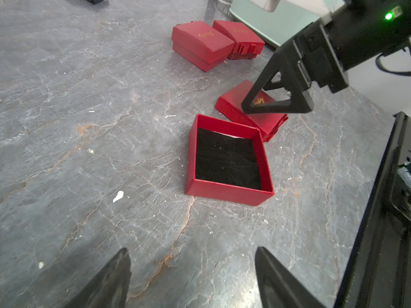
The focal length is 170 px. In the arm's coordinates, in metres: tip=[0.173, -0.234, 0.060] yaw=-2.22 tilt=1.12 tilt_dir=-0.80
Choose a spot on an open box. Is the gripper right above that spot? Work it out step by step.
Open box: at (228, 159)
Where the gripper would land: (171, 264)
Gap right in the image ≈ 0.059 m
Gap up in the image ≈ 0.100 m
Image right, in the arm's axes = (cos(yaw), sin(yaw)) = (cos(-2.22), sin(-2.22)) = (-0.605, -0.797)
Image up, in the arm's axes = (-sin(yaw), cos(yaw)) = (0.797, -0.605)
Move = gap right × image right + gap up × image up = 0.059 × (-0.605, -0.797) + 0.100 × (0.797, -0.605) = (0.044, -0.108) m
Target = tip + move = (0.173, -0.234) + (0.044, -0.108) = (0.217, -0.342) m
Length of the move = √(0.044² + (-0.108)²) = 0.117 m
Lined up (within 0.02 m)? 0.117 ≥ 0.02, so no
